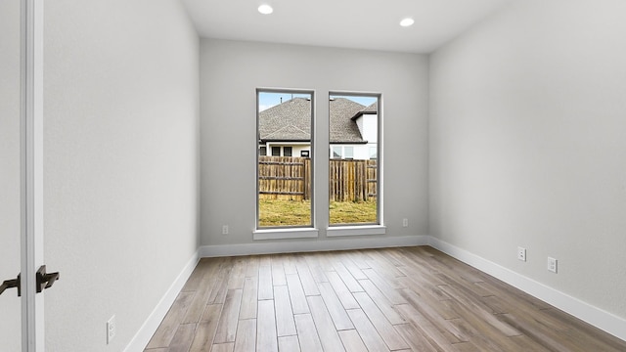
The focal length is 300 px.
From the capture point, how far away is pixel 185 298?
8.55ft

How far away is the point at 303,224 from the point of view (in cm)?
416

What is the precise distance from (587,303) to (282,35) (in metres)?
3.88

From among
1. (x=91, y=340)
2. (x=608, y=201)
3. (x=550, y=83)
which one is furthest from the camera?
(x=550, y=83)

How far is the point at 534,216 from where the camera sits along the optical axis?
2680 millimetres

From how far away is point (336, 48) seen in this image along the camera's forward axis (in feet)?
13.3

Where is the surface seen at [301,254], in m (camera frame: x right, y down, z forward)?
(-0.15, 1.02, 3.87)

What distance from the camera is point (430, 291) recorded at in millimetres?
2738

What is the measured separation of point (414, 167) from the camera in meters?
4.28

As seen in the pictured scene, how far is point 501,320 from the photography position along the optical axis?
7.30 feet

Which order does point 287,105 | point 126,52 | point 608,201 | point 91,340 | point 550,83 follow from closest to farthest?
point 91,340, point 126,52, point 608,201, point 550,83, point 287,105

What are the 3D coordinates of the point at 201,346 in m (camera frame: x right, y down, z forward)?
(-0.72, 1.09, 1.91)

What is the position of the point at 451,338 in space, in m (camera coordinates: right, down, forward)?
(0.92, 1.08, 1.99)

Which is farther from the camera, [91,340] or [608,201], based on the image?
[608,201]

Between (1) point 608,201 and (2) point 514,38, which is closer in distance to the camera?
(1) point 608,201

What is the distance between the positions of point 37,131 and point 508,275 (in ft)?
11.8

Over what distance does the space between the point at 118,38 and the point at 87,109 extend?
1.77 ft

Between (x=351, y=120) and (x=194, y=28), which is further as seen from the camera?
(x=351, y=120)

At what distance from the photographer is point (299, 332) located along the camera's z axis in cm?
207

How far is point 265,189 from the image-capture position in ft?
13.4

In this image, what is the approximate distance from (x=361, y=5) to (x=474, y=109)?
5.59 feet

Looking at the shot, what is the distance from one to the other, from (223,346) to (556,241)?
2.70 metres

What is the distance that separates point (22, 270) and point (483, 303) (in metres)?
2.90
